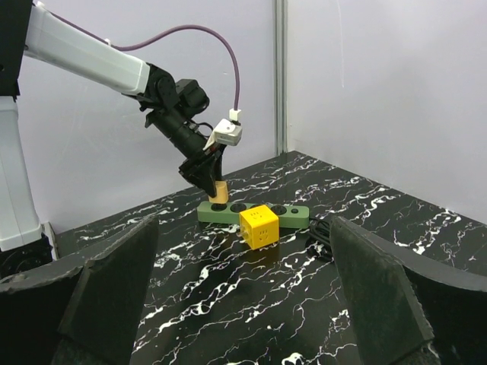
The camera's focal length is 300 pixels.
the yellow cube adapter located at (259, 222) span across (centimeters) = 8.3
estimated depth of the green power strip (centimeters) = 62.8
